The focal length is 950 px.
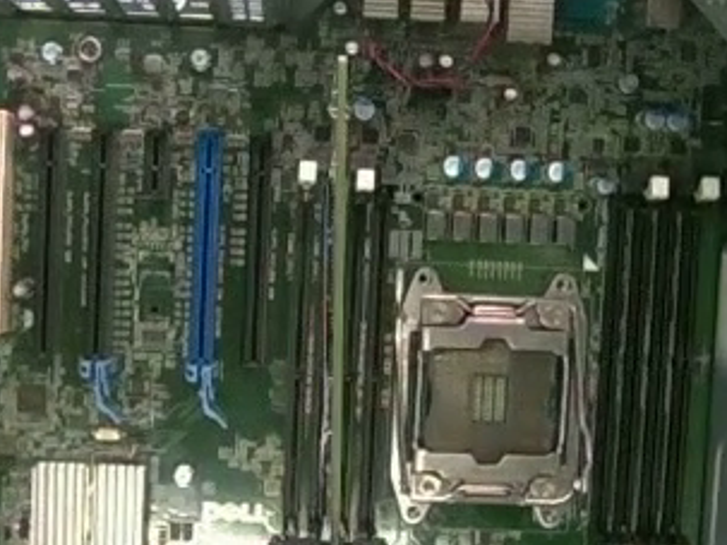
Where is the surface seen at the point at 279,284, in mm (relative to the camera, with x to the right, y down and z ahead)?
(-34, 5, 374)

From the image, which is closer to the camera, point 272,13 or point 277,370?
point 272,13

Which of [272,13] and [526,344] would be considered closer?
[272,13]

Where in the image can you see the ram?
[339,286]

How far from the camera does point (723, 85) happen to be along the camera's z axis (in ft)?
1.279

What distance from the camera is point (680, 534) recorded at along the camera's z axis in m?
0.391

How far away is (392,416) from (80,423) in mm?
125

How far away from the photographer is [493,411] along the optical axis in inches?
15.09

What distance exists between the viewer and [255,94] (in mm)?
371

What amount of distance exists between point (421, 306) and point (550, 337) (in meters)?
0.053

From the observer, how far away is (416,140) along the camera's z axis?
0.378 m

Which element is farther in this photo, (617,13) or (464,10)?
(617,13)

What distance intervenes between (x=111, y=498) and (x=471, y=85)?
216 millimetres

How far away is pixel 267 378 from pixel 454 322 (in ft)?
0.254

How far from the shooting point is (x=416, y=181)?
0.378m

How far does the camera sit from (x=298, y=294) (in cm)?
37.4

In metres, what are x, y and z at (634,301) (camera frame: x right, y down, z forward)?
(0.108, 0.012, 0.387)

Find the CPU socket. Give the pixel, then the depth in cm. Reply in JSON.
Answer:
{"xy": [493, 385], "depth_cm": 38.2}

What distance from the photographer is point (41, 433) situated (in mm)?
368
